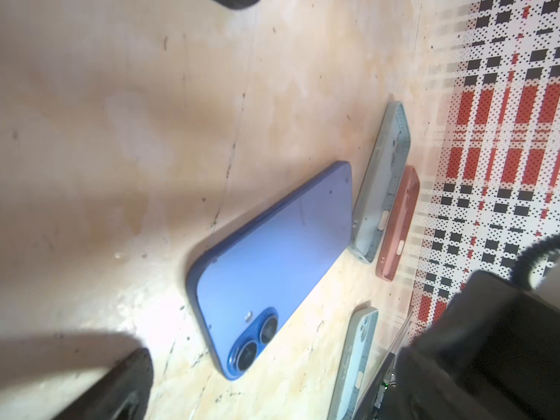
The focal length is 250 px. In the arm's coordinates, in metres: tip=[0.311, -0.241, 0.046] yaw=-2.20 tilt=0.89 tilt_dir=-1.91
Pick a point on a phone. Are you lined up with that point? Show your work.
Phone: pixel (253, 277)
Where the gripper would land if lowered vertically: (216, 329)
Gap right in the image ≈ 0.024 m
Gap up in the image ≈ 0.015 m
Image right, in the arm's axes = (cos(yaw), sin(yaw)) = (cos(-2.20), sin(-2.20)) = (-0.589, -0.808)
Image up, in the arm's axes = (-sin(yaw), cos(yaw)) = (0.808, -0.589)
Move = gap right × image right + gap up × image up = 0.024 × (-0.589, -0.808) + 0.015 × (0.808, -0.589) = (-0.002, -0.028) m
Goal = tip + move = (0.311, -0.241) + (-0.002, -0.028) = (0.309, -0.269) m
Distance to move = √((-0.002)² + (-0.028)²) = 0.028 m
Lined up (within 0.02 m)? 0.028 ≥ 0.02, so no
